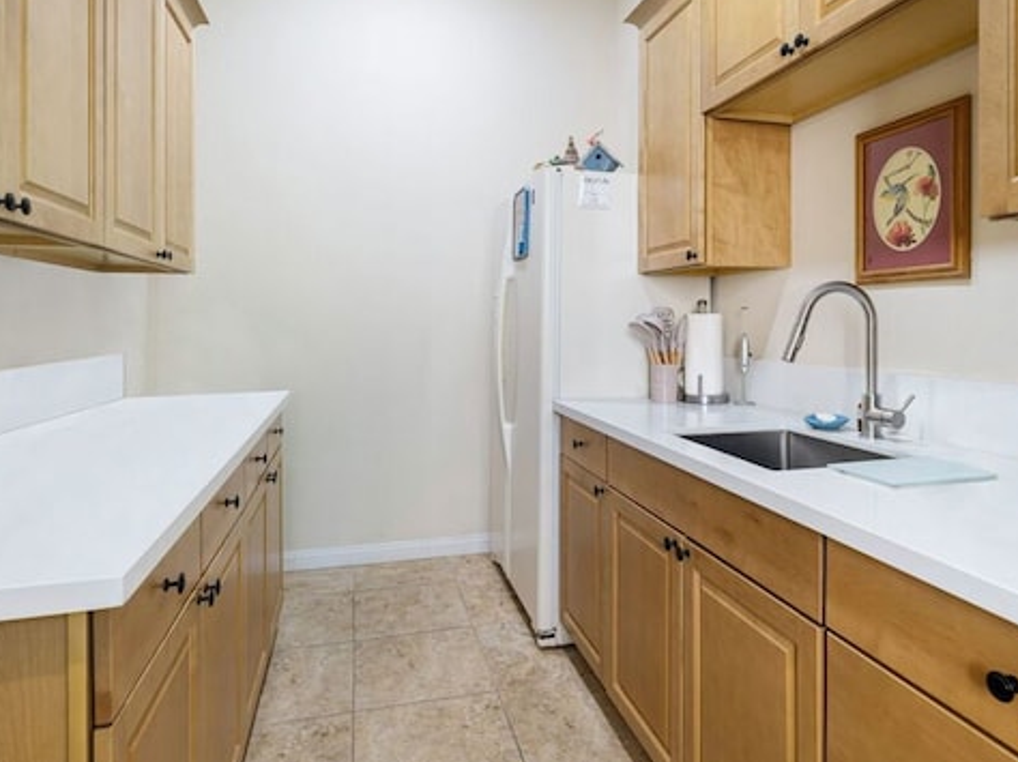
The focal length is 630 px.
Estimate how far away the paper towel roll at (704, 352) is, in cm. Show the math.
Edge pixels: (702, 312), (704, 403)
Real size ≈ 32.6 cm
Apparent size = √((704 - 702)² + (403 - 312)²) = 91 px
Depth = focal length × real size / apparent size = 630 × 32.6 / 91 = 225.7 cm
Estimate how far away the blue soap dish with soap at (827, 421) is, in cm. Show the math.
Edge pixels: (804, 420), (850, 422)
Real size ≈ 12.5 cm
Apparent size = √((850 - 804)² + (422 - 420)²) = 46 px
Depth = focal length × real size / apparent size = 630 × 12.5 / 46 = 171.2 cm
